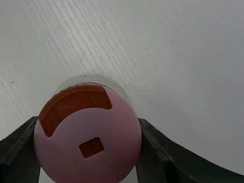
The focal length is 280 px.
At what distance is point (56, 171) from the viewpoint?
12.1 cm

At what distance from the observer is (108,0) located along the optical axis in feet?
0.728

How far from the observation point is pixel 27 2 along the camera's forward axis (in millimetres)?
215

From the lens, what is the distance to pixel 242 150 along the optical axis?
235 millimetres

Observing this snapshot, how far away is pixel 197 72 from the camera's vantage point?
23.0 cm

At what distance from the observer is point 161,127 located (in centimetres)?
22.8

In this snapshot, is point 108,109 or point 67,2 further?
point 67,2

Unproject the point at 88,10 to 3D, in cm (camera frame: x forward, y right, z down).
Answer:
(22.0, -2.6, -6.5)

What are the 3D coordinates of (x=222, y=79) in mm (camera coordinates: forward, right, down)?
(233, 79, -9)

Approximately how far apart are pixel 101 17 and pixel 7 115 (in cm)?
10.9

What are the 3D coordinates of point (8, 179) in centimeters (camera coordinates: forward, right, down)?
(8.4, -3.6, 2.8)

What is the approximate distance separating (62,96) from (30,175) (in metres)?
0.036

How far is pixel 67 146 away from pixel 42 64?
0.377 ft

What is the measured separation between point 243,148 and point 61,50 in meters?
0.164

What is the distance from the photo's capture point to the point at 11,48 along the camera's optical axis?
0.703 ft

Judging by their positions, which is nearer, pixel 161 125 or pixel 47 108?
pixel 47 108

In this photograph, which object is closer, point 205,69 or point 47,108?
point 47,108

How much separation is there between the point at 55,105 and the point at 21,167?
30 mm

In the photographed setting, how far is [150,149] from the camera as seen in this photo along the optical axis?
0.351 ft

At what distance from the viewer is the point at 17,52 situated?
0.215 metres

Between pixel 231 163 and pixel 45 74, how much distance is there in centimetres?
16.4
